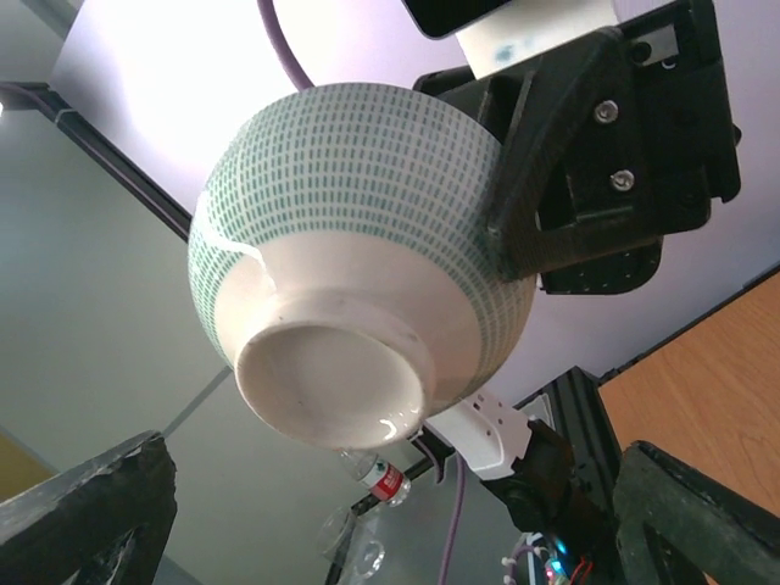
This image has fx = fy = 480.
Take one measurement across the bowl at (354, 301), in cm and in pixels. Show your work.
Actual size: about 9.1 cm
Edge pixels: (312, 89), (401, 438)
Size in pixels = sqrt((401 - 312)^2 + (438 - 89)^2) = 360 px
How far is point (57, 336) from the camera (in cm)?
100.0
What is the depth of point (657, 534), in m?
0.080
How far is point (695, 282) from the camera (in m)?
0.685
